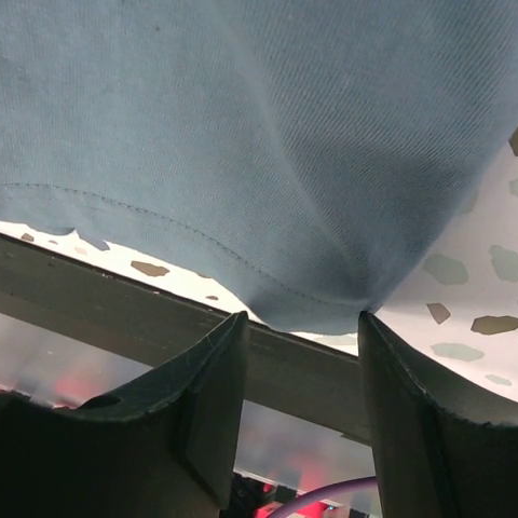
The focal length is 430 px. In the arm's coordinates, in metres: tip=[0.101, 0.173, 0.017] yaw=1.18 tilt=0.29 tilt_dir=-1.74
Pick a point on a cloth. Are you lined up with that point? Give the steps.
Cloth: pixel (287, 150)
Spot straight below the gripper: (303, 315)
Error right in the image ≈ -0.003 m
Error up in the image ≈ 0.072 m
Image right, in the arm's axes = (cos(yaw), sin(yaw)) = (cos(1.18), sin(1.18)) = (0.381, 0.925)
Image up, in the arm's axes = (-sin(yaw), cos(yaw)) = (-0.925, 0.381)
Move = error right · image right + error up · image up = -0.003 · (0.381, 0.925) + 0.072 · (-0.925, 0.381) = (-0.068, 0.025) m
Target = tip + move = (0.101, 0.173) + (-0.068, 0.025) = (0.033, 0.198) m
Distance to move = √((-0.068)² + 0.025²) = 0.072 m
Lined up (within 0.02 m)? 0.072 ≥ 0.02, so no
